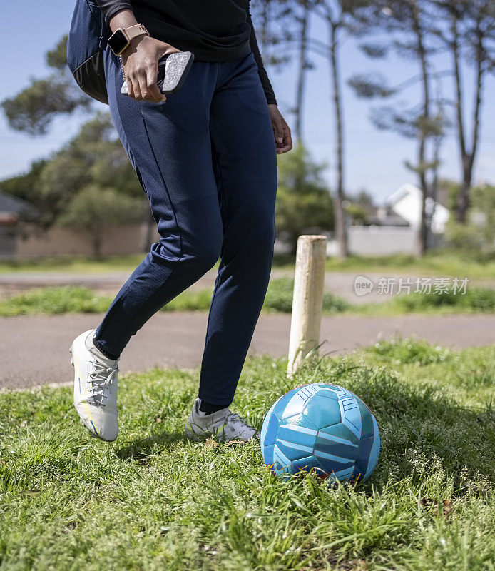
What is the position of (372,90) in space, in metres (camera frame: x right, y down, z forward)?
(4.98, -7.77, 21.75)

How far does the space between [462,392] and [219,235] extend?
6.17 ft

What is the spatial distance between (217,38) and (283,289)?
20.7ft

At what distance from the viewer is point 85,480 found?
5.99ft

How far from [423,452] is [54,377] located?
2.30 metres

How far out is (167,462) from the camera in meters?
1.91

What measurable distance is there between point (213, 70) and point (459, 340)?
4394 millimetres

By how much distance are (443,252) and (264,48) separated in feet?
35.5

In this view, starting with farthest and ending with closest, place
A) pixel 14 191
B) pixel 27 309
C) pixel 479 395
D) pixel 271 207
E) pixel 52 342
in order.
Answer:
pixel 14 191 → pixel 27 309 → pixel 52 342 → pixel 479 395 → pixel 271 207

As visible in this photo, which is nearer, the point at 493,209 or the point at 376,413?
the point at 376,413

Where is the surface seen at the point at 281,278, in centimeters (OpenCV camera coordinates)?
(54, -11, 864)

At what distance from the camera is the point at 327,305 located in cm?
789

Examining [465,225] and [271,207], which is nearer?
[271,207]

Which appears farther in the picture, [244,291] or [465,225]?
[465,225]

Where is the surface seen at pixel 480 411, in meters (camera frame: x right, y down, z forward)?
(1.08, 0.59, 2.54)

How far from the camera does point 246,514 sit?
148 cm

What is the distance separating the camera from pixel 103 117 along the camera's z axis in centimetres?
2722

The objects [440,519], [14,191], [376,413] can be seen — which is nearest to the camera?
[440,519]

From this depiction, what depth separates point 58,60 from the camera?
71.7 ft

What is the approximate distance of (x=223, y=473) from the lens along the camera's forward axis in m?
1.77

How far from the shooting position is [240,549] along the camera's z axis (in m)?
1.39

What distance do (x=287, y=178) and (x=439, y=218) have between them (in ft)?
141

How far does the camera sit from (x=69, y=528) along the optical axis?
1546 millimetres
